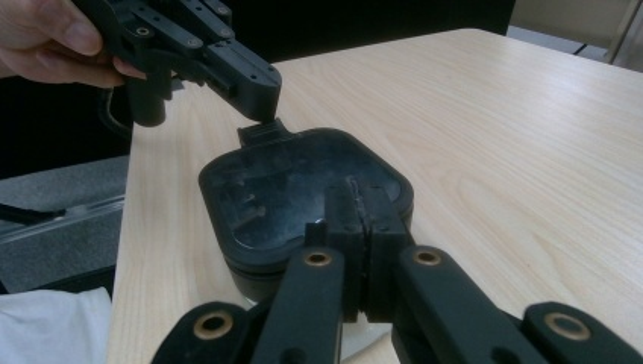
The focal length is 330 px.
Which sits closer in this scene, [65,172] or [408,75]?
[408,75]

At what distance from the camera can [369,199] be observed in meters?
0.091

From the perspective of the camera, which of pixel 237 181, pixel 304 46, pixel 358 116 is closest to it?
pixel 237 181

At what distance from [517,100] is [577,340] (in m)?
0.389

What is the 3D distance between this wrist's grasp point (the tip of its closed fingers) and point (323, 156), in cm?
3.2

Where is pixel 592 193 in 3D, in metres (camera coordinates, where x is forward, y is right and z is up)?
(0.245, 0.203, -0.009)

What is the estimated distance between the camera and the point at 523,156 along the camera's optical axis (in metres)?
0.287

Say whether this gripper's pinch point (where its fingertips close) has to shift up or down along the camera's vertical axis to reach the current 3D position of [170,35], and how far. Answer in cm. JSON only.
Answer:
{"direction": "up", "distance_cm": 7.7}

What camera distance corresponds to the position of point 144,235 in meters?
0.237

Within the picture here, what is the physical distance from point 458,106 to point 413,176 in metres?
0.147

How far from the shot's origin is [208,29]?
0.173m

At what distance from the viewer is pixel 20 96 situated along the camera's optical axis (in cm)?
106.0

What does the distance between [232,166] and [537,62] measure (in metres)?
0.489

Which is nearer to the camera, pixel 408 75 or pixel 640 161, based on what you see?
pixel 640 161

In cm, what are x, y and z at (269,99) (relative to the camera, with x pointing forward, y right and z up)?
(15.9, -2.5, 4.0)

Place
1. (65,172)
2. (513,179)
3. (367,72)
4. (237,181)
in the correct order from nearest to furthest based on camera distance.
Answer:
(237,181) < (513,179) < (367,72) < (65,172)

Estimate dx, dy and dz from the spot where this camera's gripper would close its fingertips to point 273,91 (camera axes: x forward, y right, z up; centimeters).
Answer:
(4.5, -3.1, 5.0)

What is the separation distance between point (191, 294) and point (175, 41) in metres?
0.141

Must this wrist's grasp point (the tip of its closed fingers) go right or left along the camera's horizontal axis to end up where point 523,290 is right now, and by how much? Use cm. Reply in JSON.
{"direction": "right", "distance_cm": 10.7}

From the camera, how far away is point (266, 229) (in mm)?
99

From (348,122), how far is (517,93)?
0.691 ft

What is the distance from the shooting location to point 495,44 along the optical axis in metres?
0.530

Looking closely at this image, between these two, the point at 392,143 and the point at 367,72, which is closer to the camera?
the point at 392,143

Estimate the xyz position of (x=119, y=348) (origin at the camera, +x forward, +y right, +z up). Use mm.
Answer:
(173, -107, -88)

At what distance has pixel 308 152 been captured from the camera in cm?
14.3

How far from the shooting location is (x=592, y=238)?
212mm

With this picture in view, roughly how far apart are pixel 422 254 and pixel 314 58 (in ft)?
1.675
